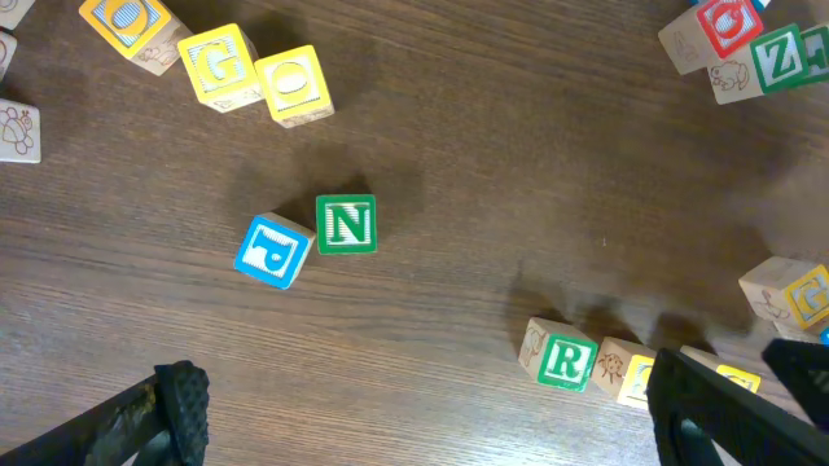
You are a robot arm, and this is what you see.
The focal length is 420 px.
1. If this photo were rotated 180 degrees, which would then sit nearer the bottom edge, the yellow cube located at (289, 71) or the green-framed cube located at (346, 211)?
The yellow cube
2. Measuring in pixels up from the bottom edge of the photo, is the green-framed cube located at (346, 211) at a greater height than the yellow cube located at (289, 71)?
No
